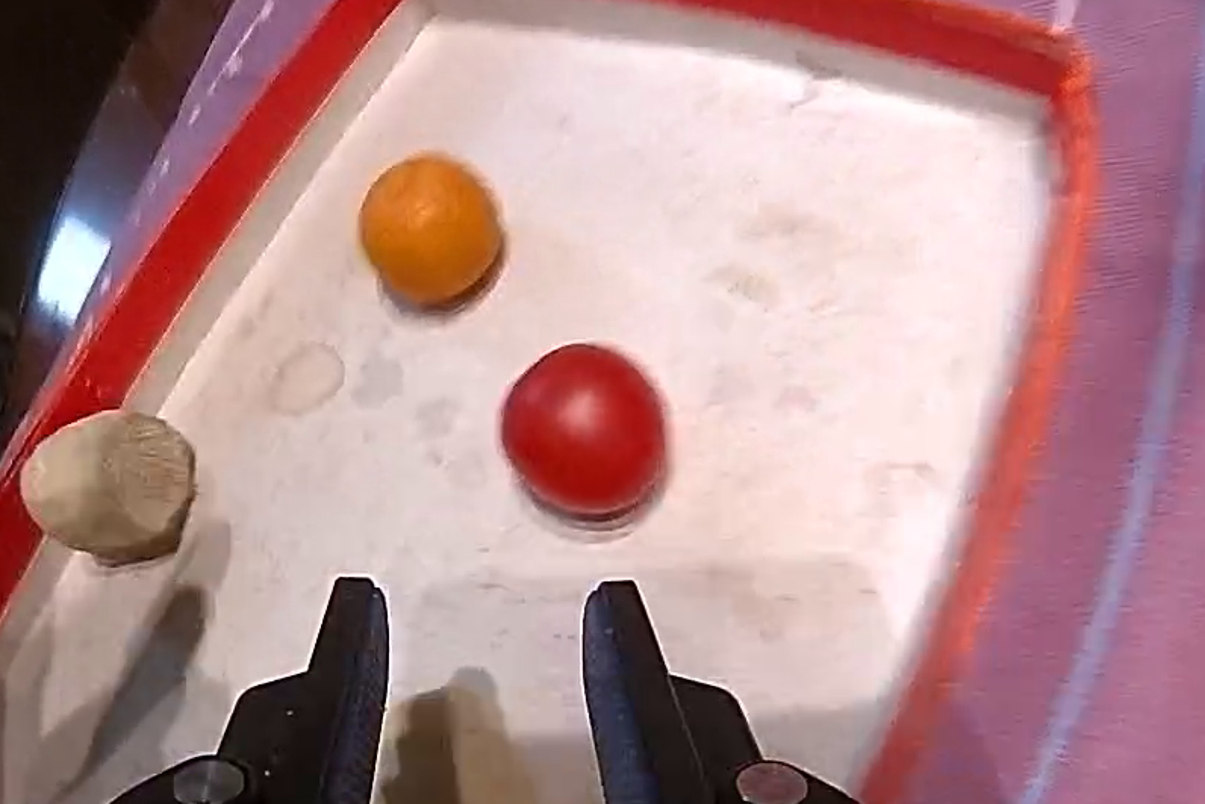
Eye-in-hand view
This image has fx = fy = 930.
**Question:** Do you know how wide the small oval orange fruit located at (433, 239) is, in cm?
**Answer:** It measures about 3.2 centimetres.

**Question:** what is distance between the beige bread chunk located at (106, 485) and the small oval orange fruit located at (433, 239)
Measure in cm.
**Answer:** Close to 9.5 centimetres.

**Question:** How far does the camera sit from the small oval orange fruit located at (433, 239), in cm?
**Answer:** The camera is 20.7 centimetres from the small oval orange fruit located at (433, 239).

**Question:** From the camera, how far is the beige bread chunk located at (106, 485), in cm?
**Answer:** That's 20.4 centimetres.

